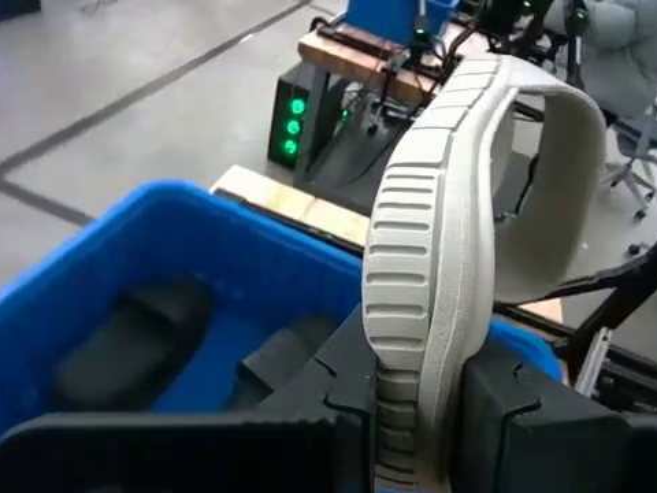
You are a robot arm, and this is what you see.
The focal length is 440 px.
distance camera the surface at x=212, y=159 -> 248.9 centimetres
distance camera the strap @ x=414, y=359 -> 7.8 centimetres
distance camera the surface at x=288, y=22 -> 409.4 centimetres
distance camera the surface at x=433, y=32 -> 163.1 centimetres
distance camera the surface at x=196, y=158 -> 246.0 centimetres
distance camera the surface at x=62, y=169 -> 221.7 centimetres
